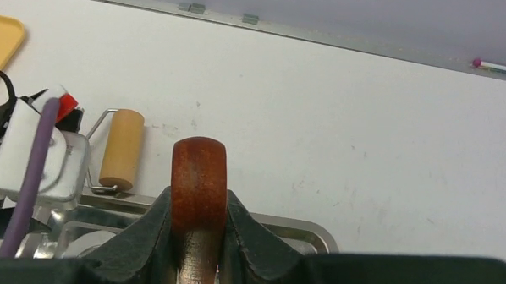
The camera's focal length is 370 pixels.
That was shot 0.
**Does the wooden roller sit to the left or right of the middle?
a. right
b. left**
b. left

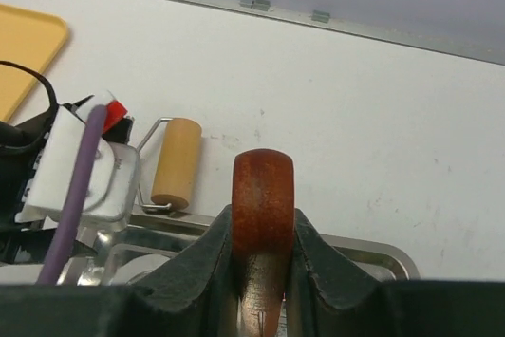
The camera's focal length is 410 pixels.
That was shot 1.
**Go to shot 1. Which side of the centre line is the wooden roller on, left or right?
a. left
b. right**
a. left

